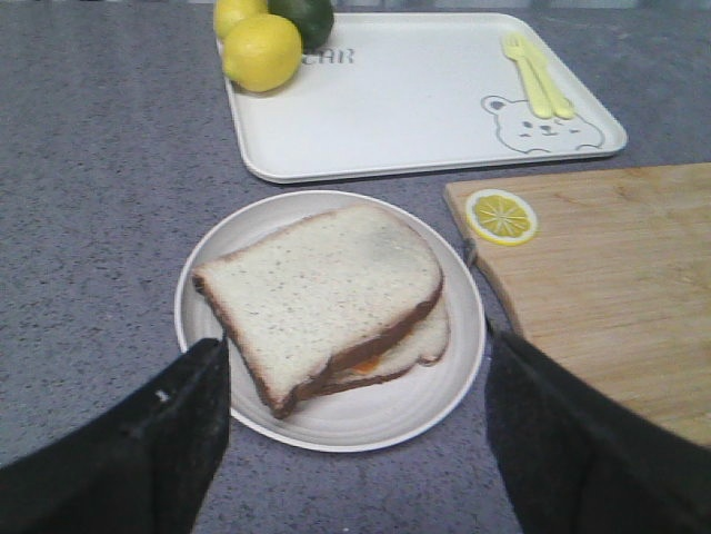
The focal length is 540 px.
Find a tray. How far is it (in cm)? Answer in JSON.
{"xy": [408, 91], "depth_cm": 57.3}
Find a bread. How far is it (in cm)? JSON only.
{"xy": [324, 294], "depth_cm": 33.0}
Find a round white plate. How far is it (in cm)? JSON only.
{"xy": [379, 416], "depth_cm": 33.0}
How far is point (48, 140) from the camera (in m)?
0.457
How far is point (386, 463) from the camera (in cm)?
31.8
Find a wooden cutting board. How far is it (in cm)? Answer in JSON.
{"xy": [608, 289], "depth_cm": 40.6}
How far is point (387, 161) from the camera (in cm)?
49.0
